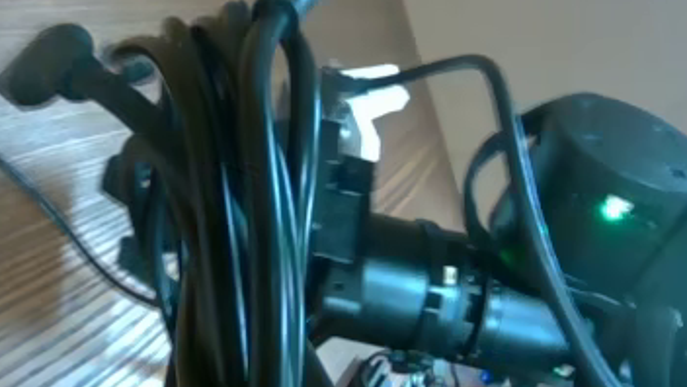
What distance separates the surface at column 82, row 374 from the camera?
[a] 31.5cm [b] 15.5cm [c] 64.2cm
[a] 31.5cm
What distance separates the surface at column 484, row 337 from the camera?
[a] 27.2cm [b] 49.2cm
[a] 27.2cm
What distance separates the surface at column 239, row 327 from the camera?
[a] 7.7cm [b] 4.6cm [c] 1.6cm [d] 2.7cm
[a] 7.7cm
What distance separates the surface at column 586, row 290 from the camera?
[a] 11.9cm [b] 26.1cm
[b] 26.1cm
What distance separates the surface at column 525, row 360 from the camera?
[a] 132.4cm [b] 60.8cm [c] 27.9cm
[c] 27.9cm
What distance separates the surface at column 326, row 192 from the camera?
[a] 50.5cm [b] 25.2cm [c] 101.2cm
[b] 25.2cm
